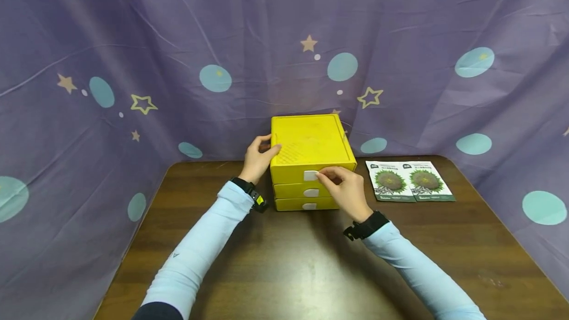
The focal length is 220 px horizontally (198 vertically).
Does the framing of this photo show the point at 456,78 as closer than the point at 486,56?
No

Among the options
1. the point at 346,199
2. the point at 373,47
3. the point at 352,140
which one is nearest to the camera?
the point at 346,199

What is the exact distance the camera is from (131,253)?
1.818ft

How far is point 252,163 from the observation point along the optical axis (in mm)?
466

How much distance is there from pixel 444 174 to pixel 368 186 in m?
0.26

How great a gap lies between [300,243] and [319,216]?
101mm

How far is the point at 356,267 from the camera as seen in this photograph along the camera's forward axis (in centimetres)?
51.9

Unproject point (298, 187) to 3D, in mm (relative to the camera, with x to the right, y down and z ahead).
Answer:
(35, 75, 543)

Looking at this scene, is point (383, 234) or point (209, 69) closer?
point (383, 234)

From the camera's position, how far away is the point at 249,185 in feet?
1.41

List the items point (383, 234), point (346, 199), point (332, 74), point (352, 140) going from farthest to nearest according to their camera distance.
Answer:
1. point (352, 140)
2. point (332, 74)
3. point (346, 199)
4. point (383, 234)

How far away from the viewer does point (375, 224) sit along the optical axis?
1.276ft

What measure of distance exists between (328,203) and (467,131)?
0.49 m

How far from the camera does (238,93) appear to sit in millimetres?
547

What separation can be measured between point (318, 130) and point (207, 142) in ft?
1.23

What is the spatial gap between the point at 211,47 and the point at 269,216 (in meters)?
0.48

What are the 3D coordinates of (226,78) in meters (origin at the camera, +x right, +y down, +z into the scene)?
(-0.137, -0.212, 0.510)

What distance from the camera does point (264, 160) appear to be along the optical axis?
472mm

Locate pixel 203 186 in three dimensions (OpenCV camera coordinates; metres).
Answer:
(-0.264, 0.097, 0.702)

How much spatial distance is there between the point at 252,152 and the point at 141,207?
39.3 cm

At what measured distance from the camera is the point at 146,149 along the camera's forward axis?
64.2cm

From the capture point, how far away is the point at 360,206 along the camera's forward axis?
0.42 metres

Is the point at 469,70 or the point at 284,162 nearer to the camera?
the point at 284,162
